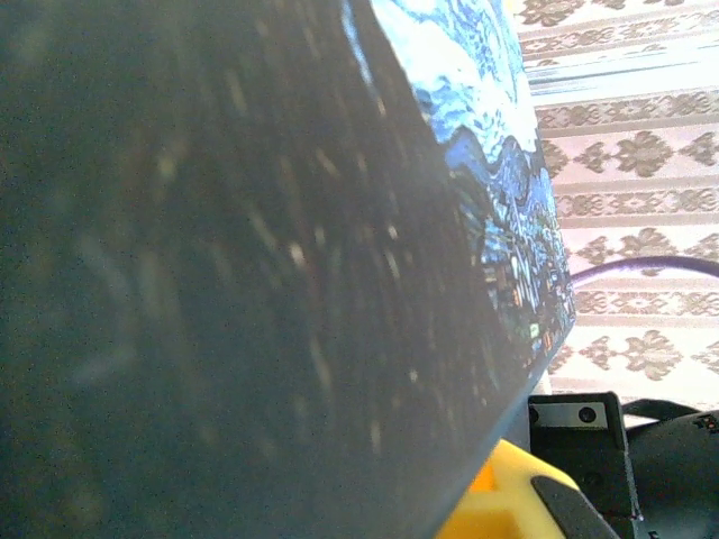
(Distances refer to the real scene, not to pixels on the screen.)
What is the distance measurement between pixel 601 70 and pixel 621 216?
214mm

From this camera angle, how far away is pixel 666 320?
58.5 cm

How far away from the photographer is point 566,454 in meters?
0.152

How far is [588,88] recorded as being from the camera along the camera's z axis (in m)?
0.643

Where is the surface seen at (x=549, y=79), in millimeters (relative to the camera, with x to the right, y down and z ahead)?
(280, -286, 650)

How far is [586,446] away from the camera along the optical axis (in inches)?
5.99

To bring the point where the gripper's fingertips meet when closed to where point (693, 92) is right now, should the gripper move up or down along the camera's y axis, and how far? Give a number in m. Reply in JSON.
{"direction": "up", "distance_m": 0.285}

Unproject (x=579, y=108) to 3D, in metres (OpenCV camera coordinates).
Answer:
(0.326, -0.245, 0.657)

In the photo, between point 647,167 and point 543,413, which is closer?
point 543,413

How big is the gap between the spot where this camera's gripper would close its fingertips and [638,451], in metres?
0.165

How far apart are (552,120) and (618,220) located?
0.181 meters

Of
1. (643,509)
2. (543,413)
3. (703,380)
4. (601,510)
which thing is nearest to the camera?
(601,510)

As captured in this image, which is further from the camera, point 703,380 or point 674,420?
point 703,380

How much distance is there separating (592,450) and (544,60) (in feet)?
2.077

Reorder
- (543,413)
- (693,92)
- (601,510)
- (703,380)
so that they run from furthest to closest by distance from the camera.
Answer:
(693,92), (703,380), (543,413), (601,510)

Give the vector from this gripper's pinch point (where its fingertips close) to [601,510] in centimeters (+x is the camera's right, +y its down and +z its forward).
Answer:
(7.3, 4.1, 4.2)

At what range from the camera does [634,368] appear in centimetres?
58.9

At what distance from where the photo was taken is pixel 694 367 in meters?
0.568

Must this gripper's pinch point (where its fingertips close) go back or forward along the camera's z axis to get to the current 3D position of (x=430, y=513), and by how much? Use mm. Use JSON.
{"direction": "back", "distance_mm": 41}

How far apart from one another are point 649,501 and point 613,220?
1.725ft

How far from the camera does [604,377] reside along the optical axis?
23.58 inches

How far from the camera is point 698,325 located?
57.3cm

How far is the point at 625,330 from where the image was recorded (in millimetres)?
599

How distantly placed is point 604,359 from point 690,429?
1.493 feet

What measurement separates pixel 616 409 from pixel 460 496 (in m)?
0.127

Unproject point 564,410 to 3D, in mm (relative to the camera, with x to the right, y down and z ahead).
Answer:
(75, 52, 162)

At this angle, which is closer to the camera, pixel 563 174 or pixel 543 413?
pixel 543 413
